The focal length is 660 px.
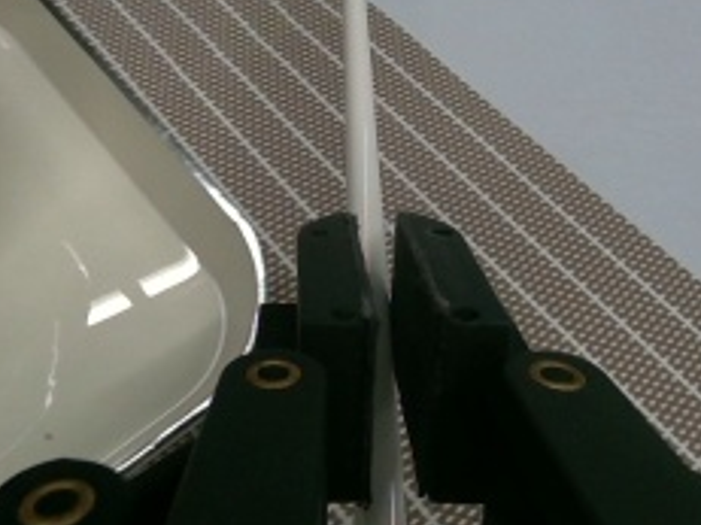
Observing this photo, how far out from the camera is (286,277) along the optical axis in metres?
0.148

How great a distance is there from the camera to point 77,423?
12.6 cm

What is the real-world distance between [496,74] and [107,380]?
13.5 cm

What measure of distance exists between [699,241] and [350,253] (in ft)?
0.391

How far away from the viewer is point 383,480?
87 mm

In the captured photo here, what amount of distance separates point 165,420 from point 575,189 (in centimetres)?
11.5

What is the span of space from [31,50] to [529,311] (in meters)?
0.142

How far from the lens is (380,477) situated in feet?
0.288

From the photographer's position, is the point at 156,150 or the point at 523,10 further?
the point at 523,10

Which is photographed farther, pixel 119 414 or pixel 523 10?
pixel 523 10

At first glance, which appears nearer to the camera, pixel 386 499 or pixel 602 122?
pixel 386 499

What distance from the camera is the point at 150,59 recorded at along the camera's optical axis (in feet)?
0.580

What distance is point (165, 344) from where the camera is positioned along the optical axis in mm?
136

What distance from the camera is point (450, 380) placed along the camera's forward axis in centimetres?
7.8

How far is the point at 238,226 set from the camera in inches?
5.18

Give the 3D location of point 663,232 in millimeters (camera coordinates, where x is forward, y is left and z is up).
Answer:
(171, -79, 8)

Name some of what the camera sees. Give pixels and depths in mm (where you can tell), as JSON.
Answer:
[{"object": "stick", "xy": [359, 89]}, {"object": "white tray", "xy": [53, 362], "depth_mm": 131}]

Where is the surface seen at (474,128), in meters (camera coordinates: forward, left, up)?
(0.179, -0.033, 0.036)
